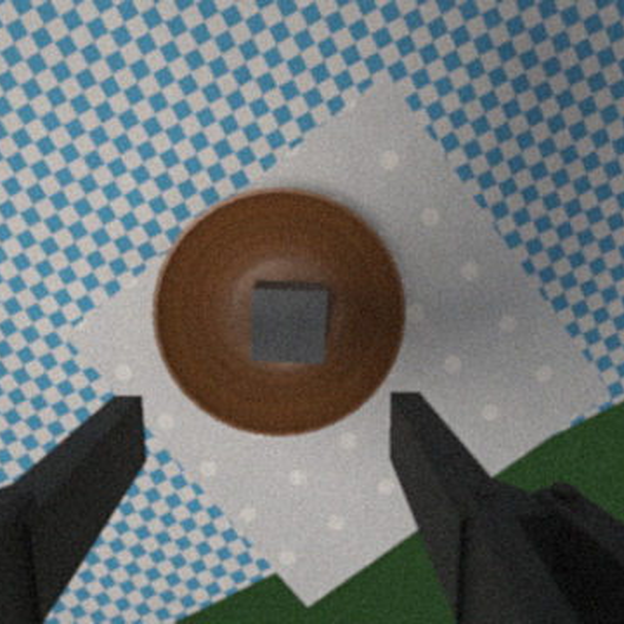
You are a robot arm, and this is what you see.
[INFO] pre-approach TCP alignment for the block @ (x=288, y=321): 0.4 centimetres to the right, 0.1 centimetres up
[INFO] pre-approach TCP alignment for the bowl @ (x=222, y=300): 4.5 centimetres to the left, 0.7 centimetres up
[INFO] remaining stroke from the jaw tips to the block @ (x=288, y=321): 17.1 centimetres
